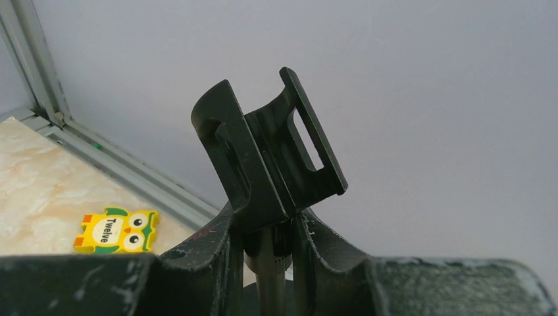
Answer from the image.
As seen in the photo, which lies farther from the camera: the spot at x=18, y=209 or the spot at x=297, y=149? The spot at x=18, y=209
closer to camera: the spot at x=253, y=244 or the spot at x=63, y=87? The spot at x=253, y=244
Taking 100 mm as the threshold, is the spot at x=118, y=249 beyond it from the camera? Yes
